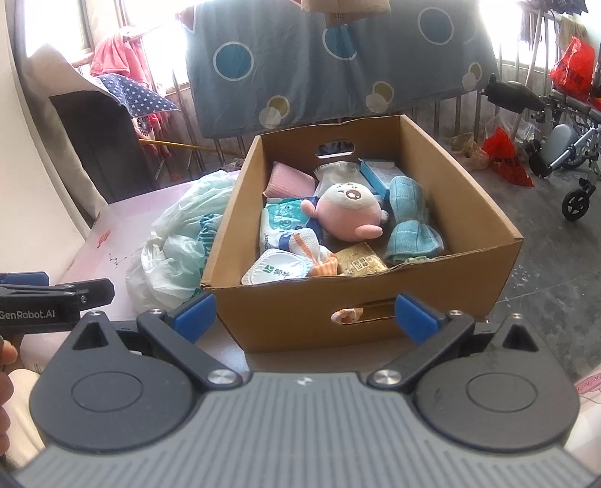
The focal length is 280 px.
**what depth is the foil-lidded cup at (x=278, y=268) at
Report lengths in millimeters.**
291 millimeters

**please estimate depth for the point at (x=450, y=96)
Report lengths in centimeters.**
127 centimeters

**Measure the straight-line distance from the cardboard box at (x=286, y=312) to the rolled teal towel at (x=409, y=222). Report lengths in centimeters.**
22 centimeters

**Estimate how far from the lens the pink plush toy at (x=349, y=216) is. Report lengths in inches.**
15 inches

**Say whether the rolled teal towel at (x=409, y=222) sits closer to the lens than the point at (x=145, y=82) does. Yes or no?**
Yes

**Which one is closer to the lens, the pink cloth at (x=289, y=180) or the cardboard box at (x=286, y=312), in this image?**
The cardboard box

